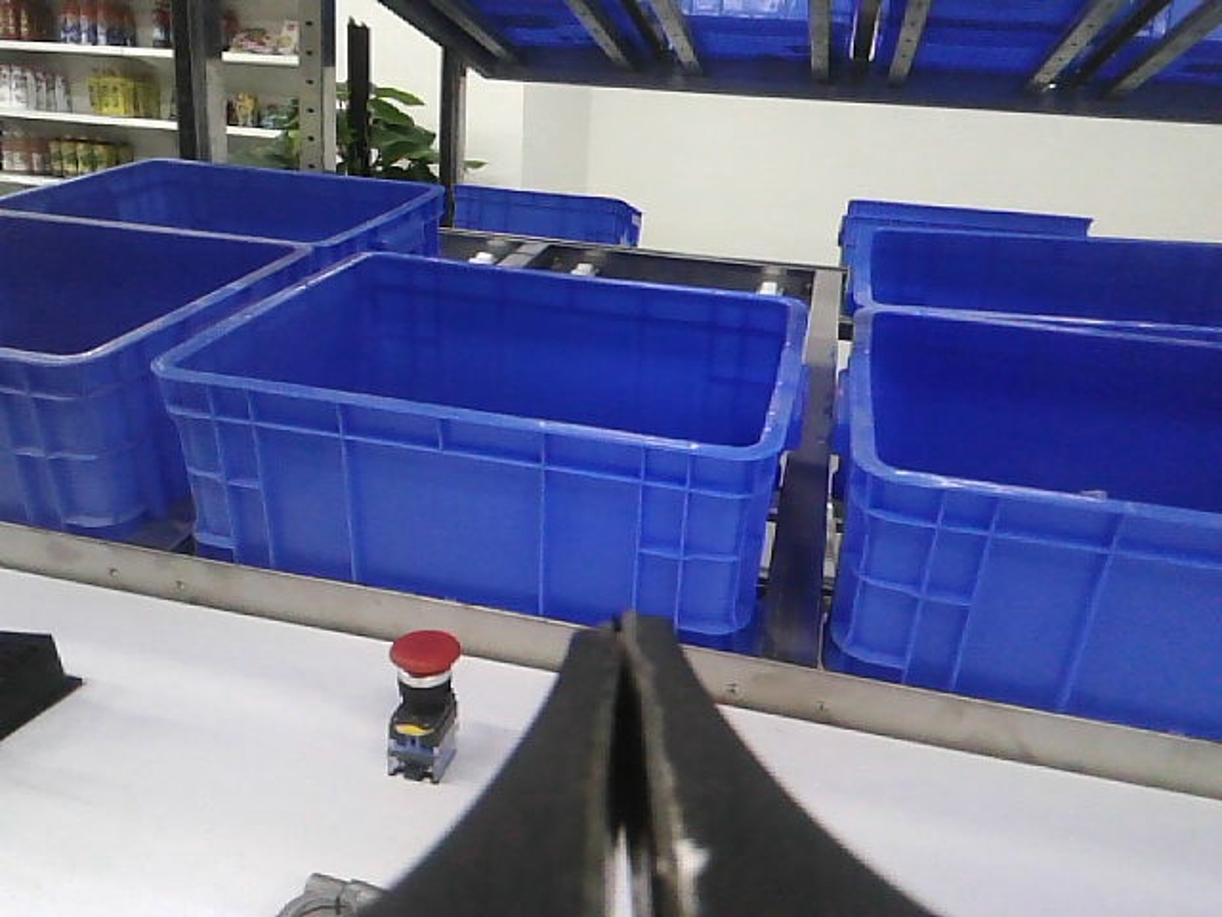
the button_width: 33 mm
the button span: 83 mm
